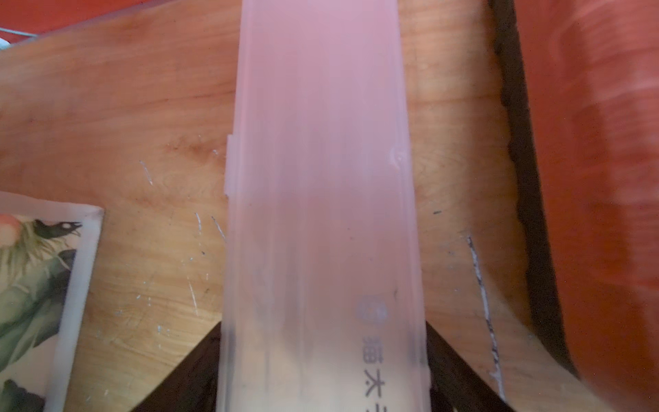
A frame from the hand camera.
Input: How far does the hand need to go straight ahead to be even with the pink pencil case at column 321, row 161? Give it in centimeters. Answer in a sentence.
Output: The axial distance from the jaws to the pink pencil case at column 321, row 161 is 3.6 centimeters.
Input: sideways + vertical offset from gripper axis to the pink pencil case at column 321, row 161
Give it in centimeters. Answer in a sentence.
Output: In the gripper frame, pointing the fingers straight at the pink pencil case at column 321, row 161 calls for a shift of 0.2 centimeters to the left and 5.7 centimeters up.
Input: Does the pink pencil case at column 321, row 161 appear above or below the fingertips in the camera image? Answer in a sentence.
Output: In the camera image, the pink pencil case at column 321, row 161 is above the fingertips.
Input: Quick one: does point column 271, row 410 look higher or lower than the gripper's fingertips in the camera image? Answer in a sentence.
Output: Point column 271, row 410 is lower in the camera image.
